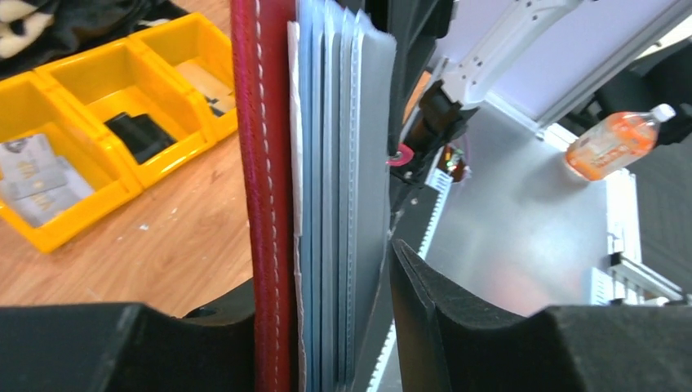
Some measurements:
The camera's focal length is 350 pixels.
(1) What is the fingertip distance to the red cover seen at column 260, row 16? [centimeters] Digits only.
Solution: 10.6
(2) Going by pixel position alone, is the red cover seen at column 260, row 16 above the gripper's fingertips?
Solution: yes
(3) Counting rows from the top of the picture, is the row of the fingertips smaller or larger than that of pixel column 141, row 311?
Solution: smaller
